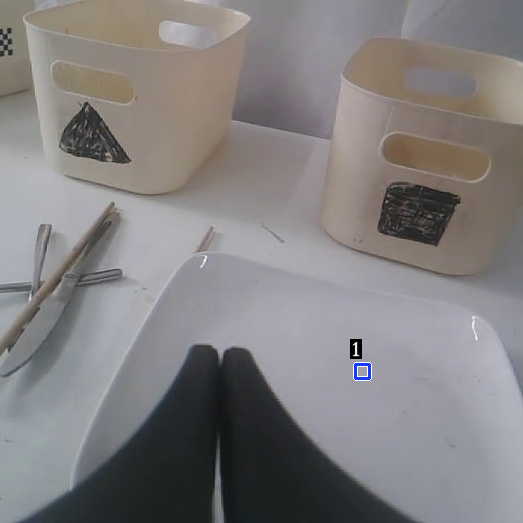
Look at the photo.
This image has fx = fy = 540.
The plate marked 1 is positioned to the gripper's right.
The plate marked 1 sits 0.363 meters from the camera.
